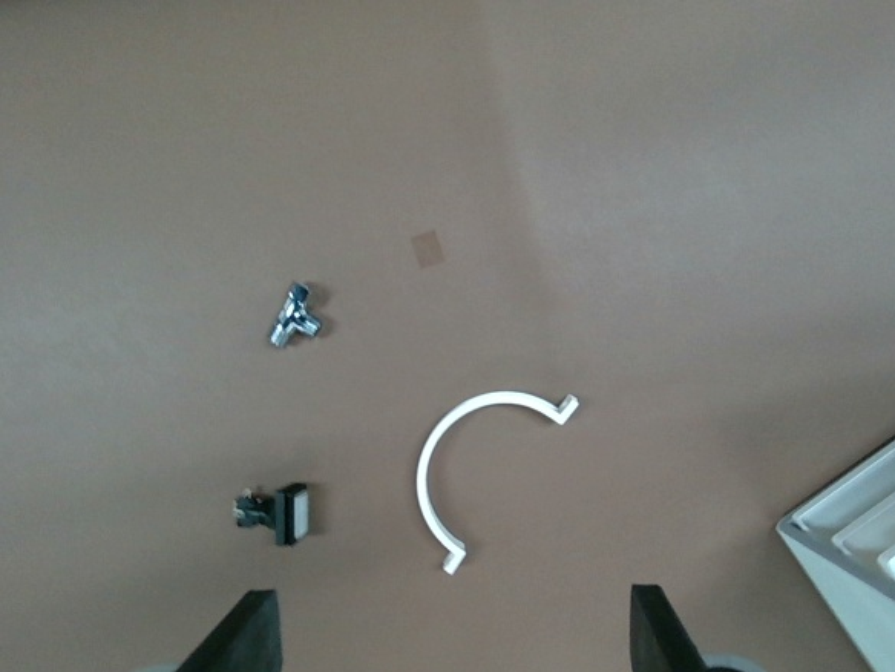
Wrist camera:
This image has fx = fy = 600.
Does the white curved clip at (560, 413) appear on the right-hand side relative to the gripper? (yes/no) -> yes
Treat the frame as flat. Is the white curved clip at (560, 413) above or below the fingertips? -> above
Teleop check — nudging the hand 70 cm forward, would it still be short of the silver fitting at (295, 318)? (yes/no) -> no
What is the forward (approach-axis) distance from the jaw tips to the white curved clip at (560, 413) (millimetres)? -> 380
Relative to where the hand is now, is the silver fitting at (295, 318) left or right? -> left
